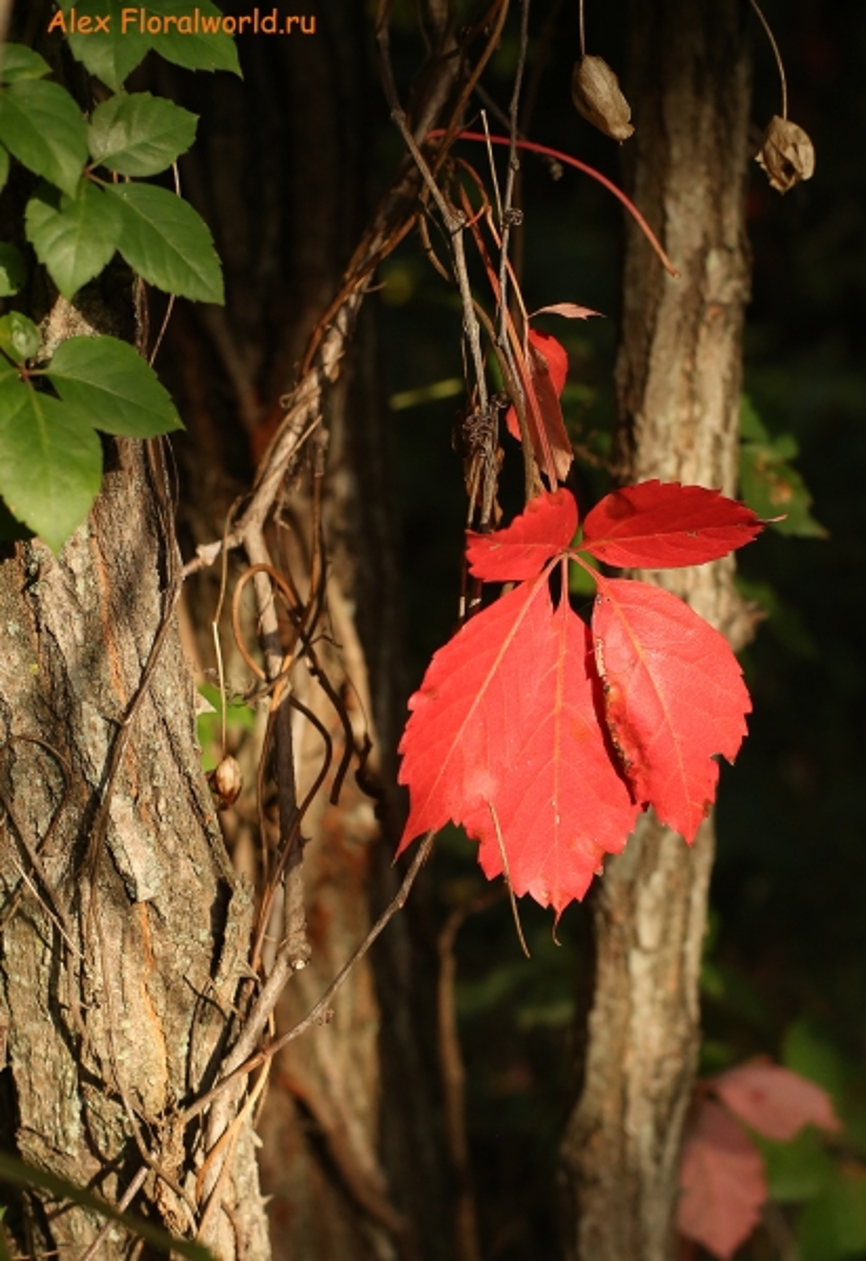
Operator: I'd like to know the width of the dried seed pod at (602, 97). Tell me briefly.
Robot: The dried seed pod at (602, 97) has a width of 14 millimetres.
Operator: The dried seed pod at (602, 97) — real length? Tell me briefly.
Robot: The actual length of the dried seed pod at (602, 97) is close to 29 millimetres.
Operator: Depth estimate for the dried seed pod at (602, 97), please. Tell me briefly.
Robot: The dried seed pod at (602, 97) has a depth from the camera of 527 millimetres.
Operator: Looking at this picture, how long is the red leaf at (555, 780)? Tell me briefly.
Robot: Physically, the red leaf at (555, 780) is about 91 millimetres in length.
